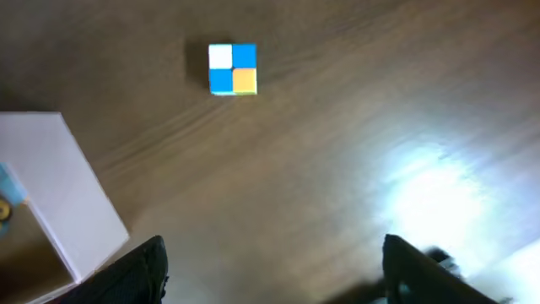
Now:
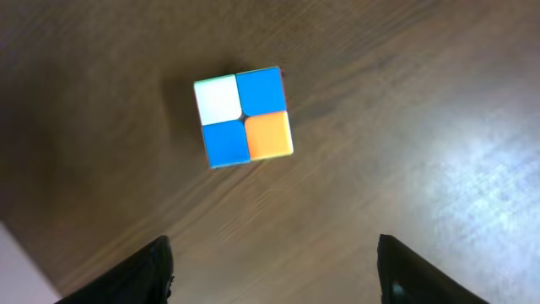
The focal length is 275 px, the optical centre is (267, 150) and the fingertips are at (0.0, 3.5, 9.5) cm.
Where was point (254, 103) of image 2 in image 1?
[239, 61]
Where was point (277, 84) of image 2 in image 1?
[253, 53]
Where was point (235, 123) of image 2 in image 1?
[228, 71]
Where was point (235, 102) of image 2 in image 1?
[229, 59]
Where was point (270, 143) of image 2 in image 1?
[244, 84]
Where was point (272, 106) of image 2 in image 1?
[248, 64]
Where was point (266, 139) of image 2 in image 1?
[242, 82]
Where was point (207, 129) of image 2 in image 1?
[212, 71]
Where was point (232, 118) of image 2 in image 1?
[226, 68]
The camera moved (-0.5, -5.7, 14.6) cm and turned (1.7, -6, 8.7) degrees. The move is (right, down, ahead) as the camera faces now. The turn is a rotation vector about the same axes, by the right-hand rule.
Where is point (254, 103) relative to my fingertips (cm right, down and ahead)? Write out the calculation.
In image 1: (239, 61)
Lens distortion: small
Corrected for the turn = (239, 61) rotated by (-1.7, 6, -8.7) degrees = (256, 74)
Disparity in y = 74 - 103 = -29 px
Pixels from centre = 74 - 150 = -76 px
Depth = (focal length * move down - pixels from centre * move ahead) / disparity = (275 * (-5.7) - (-76) * 14.6) / (-29) = (-1567.5 - (-1109.6)) / (-29) = -457.9 / (-29) = 15.8 cm
Right of the camera = (x - centre x) * depth / focal length = (254 - 267) * 15.8 / 275 = -0.7 cm
Down from the camera = (y - centre y) * depth / focal length = (103 - 150) * 15.8 / 275 = -2.7 cm
Offset = (right, down, depth) - fingertips = (-0.7, -2.7, 15.8) - (0.0, 3.5, 9.5) = (-0.7, -6.2, 6.3) cm
Between the fingers? no
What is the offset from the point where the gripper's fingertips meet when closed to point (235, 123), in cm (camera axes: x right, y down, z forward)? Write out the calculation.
In image 1: (228, 71)
Lens distortion: small
Corrected for the turn = (228, 71) rotated by (-1.7, 6, -8.7) degrees = (247, 85)
Disparity in y = 85 - 123 = -38 px
Pixels from centre = 85 - 150 = -65 px
Depth = (focal length * move down - pixels from centre * move ahead) / disparity = (275 * (-5.7) - (-65) * 14.6) / (-38) = (-1567.5 - (-949)) / (-38) = -618.5 / (-38) = 16.3 cm
Right of the camera = (x - centre x) * depth / focal length = (235 - 267) * 16.3 / 275 = -1.9 cm
Down from the camera = (y - centre y) * depth / focal length = (123 - 150) * 16.3 / 275 = -1.6 cm
Offset = (right, down, depth) - fingertips = (-1.9, -1.6, 16.3) - (0.0, 3.5, 9.5) = (-1.9, -5.1, 6.8) cm
Between the fingers? no
